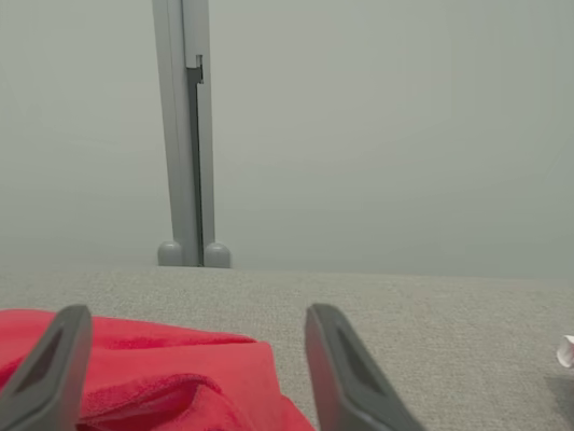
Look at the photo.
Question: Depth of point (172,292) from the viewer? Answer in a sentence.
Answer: In camera coordinates, point (172,292) has a depth of 41 cm.

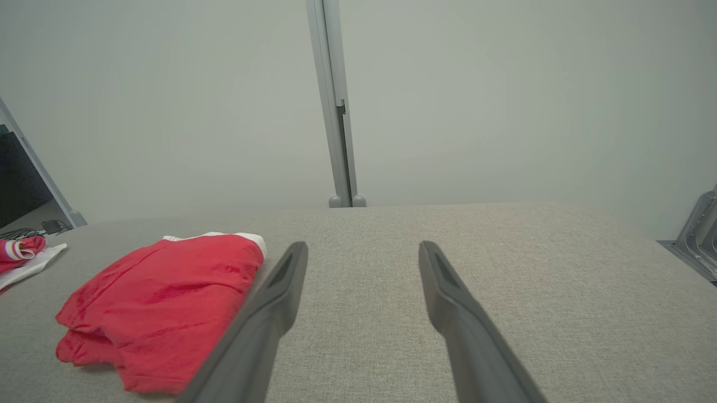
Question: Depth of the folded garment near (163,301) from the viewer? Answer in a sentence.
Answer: In camera coordinates, the folded garment near (163,301) has a depth of 25 cm.

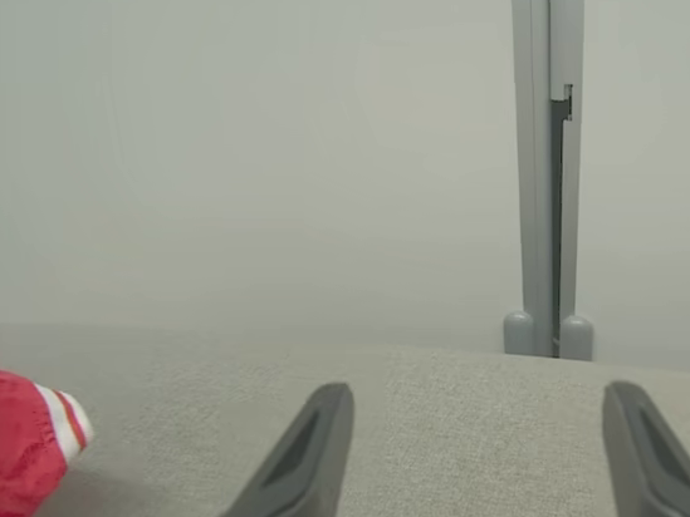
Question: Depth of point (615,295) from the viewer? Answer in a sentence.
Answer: In camera coordinates, point (615,295) has a depth of 68 cm.

